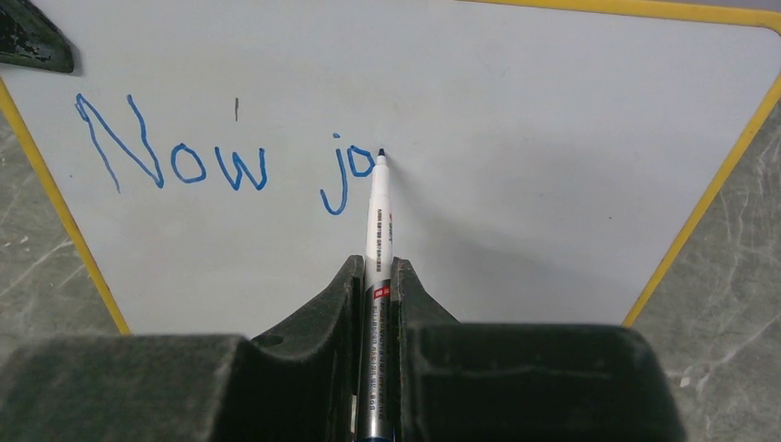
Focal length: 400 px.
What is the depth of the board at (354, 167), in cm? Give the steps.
True span ≈ 35.1 cm
Edge pixels: (35, 167), (730, 167)
Apparent span = 730 − 35 = 695 px
Distance from the camera = focal length × true span / apparent span = 400 × 35.1 / 695 = 20.2 cm
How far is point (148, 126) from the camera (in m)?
0.186
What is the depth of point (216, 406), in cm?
3.6
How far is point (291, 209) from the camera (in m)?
0.214
